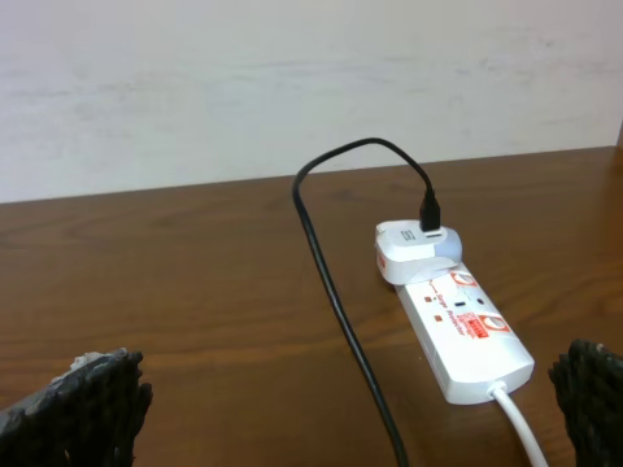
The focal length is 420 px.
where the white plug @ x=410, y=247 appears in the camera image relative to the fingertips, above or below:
above
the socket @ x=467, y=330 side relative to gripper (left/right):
right
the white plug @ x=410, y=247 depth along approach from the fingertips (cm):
23.7
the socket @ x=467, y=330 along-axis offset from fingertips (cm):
17.3
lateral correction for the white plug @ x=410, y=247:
right
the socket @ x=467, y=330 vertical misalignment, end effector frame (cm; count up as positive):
-11.8
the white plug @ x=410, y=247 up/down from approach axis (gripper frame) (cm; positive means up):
-8.4
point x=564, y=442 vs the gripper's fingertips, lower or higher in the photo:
lower
